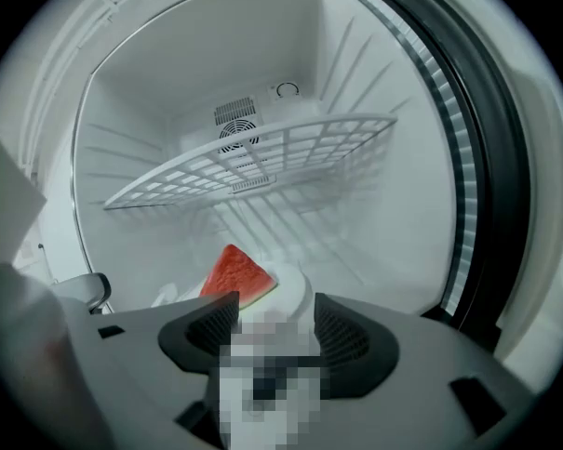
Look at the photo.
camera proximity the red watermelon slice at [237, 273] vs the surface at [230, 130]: The red watermelon slice at [237, 273]
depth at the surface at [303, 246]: 11 in
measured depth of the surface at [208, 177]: 7 in
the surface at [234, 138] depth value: 4 in
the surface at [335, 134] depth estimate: 5 in
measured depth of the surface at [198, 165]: 5 in
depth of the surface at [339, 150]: 7 in
